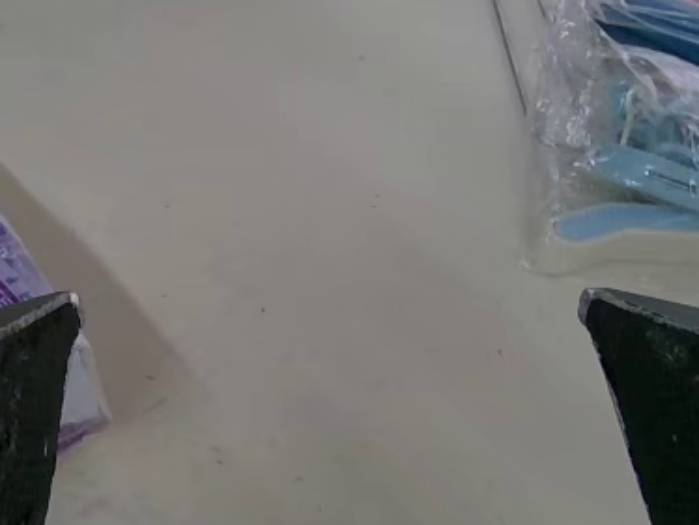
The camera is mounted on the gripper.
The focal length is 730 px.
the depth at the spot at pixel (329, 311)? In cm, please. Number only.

22

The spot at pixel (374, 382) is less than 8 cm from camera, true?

no

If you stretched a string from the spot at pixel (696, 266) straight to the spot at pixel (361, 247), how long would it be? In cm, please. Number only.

13

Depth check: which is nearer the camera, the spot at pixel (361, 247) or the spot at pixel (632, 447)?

spot at pixel (632, 447)

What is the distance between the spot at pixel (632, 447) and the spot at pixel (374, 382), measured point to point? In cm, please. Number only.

12

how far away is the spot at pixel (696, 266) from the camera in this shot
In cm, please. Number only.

28

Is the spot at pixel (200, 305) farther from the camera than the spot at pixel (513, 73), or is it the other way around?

spot at pixel (513, 73)

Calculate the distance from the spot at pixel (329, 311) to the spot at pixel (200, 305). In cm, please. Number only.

4

